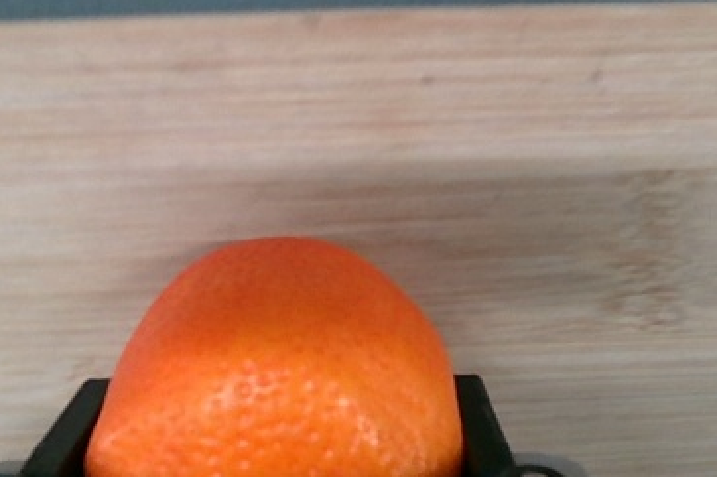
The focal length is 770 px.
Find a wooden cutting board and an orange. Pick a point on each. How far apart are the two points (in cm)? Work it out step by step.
Wooden cutting board: at (631, 204), depth ≈ 16.3 cm
Orange: at (276, 446), depth ≈ 11.2 cm
Difference in the image plane ≈ 7.9 cm
Depth difference = 16.3 − 11.2 = 5.1 cm
Straight-line distance = √(difference in the image plane² + depth difference²) = √(7.9² + 5.1²) = 9.4 cm
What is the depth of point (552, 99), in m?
0.16
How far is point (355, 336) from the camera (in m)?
0.12
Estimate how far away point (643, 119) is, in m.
0.16
